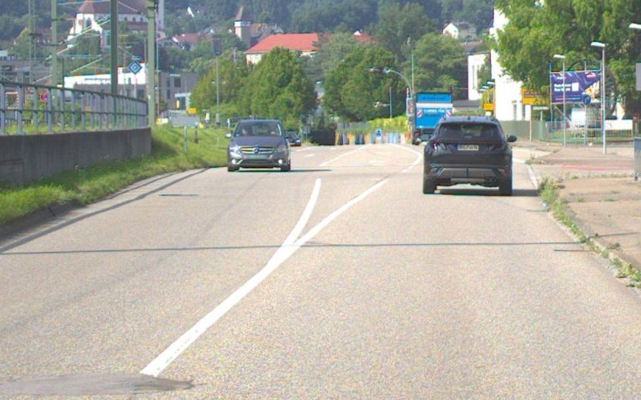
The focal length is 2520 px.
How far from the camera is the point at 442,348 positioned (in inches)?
686

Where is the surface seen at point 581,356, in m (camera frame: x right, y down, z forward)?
(1.75, 1.05, 16.85)

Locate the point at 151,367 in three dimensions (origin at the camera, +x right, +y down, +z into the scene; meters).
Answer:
(-1.06, 1.04, 15.89)

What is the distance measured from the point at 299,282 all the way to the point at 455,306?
3.25 m

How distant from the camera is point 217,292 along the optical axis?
2298 cm

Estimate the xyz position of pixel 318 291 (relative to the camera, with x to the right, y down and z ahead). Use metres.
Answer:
(-0.02, 0.83, 23.16)

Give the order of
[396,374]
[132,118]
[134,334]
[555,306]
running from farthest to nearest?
[132,118] → [555,306] → [134,334] → [396,374]

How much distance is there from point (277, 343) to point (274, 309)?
3012 millimetres

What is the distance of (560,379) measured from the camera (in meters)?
15.3

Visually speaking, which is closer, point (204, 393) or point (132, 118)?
point (204, 393)

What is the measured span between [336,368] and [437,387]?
118 centimetres

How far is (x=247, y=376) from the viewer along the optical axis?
1536 cm

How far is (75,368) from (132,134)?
163 ft

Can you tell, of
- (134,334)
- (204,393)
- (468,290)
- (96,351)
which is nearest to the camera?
(204,393)

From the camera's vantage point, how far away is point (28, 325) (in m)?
19.1

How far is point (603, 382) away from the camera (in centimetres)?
1512

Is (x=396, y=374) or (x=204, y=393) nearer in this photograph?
(x=204, y=393)

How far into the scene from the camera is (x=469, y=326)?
1916cm

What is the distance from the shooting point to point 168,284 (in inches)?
950

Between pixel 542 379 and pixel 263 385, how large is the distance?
1.73 metres

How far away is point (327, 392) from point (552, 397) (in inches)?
51.1

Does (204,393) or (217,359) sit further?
(217,359)

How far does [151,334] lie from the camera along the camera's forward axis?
18405 mm
